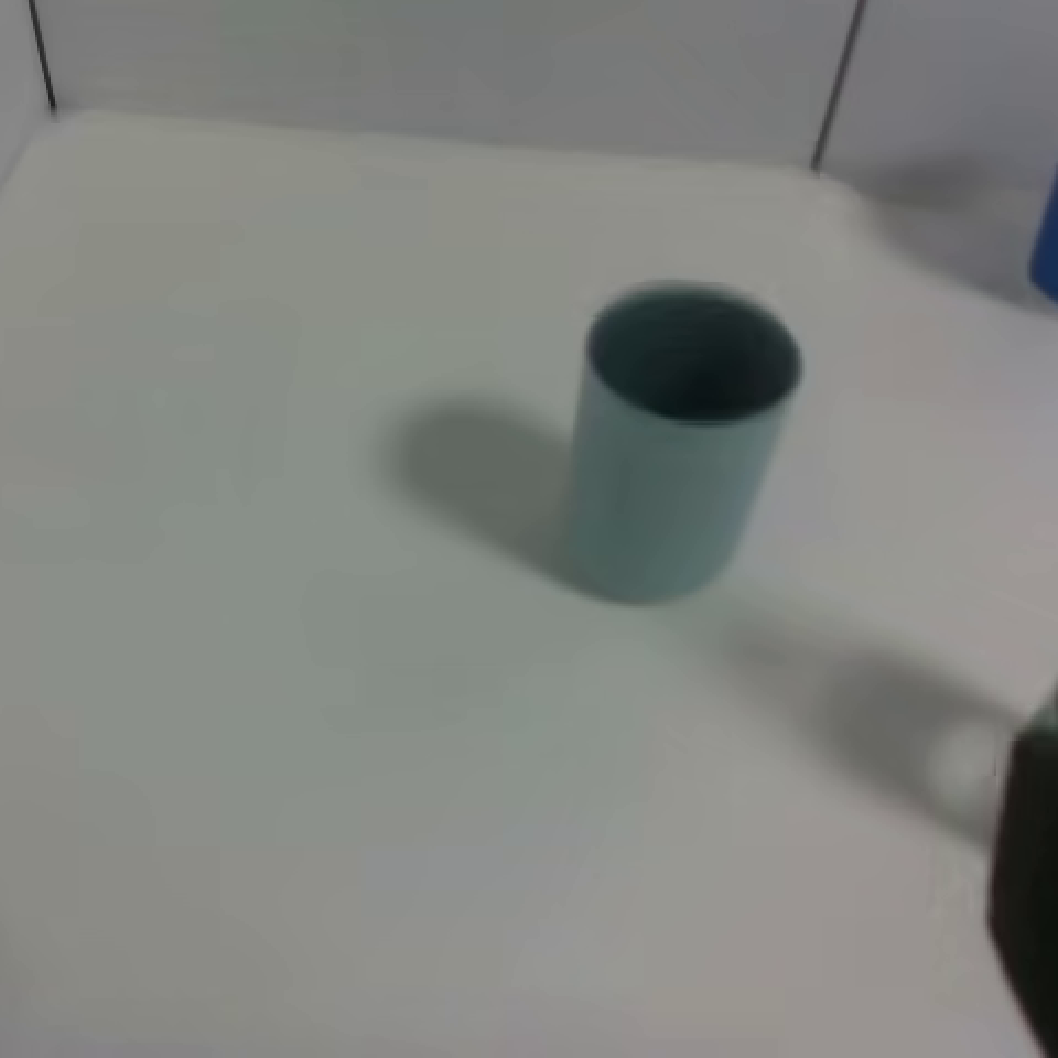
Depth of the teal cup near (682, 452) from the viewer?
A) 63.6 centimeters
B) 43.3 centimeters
B
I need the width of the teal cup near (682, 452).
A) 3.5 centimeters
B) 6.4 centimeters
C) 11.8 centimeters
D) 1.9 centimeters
B
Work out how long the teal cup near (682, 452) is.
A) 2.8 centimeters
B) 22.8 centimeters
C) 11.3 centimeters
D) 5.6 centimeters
C
